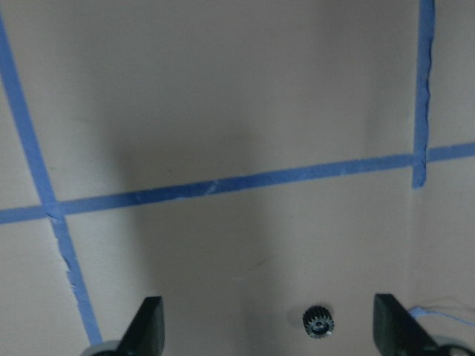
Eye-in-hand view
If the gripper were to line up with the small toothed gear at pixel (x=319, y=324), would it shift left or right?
Right

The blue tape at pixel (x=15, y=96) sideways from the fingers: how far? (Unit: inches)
5.7 inches to the left

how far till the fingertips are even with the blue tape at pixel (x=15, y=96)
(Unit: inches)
2.1 inches

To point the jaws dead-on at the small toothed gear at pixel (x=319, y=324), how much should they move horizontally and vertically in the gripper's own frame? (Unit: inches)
1.9 inches to the right, 2.5 inches down

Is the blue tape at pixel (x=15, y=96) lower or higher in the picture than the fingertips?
Higher

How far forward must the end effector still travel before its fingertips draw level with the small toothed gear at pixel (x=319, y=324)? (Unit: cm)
9.6 centimeters

